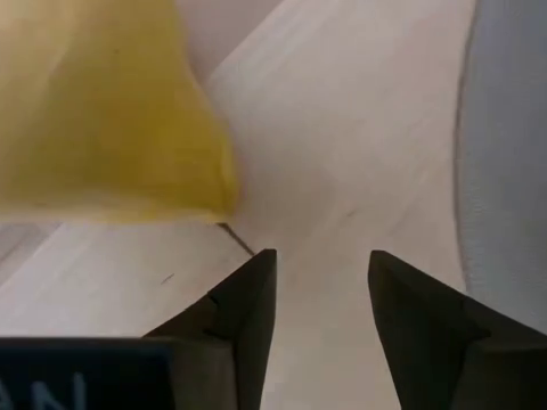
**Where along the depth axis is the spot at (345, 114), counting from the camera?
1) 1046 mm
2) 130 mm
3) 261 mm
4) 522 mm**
2)

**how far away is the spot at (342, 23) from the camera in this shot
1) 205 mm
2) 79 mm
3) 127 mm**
3)

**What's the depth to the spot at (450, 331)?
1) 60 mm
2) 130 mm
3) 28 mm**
1)

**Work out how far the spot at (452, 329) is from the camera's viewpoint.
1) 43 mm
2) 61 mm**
2)

